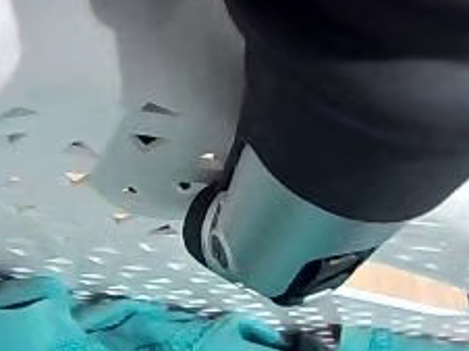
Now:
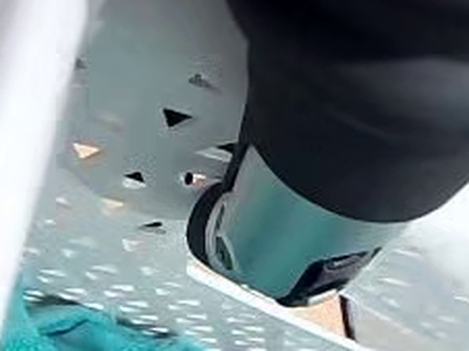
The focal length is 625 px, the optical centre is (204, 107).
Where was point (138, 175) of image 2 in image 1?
moved
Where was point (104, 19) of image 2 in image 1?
moved
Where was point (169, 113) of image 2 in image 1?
moved
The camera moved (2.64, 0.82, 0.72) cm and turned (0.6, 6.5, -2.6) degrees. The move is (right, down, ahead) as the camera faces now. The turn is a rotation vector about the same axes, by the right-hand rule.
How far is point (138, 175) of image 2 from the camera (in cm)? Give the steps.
In image 1: it moved, so can't triangulate
Depth ~ 11.2 cm
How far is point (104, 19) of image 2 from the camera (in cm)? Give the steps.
In image 1: it moved, so can't triangulate
Depth ~ 7.9 cm
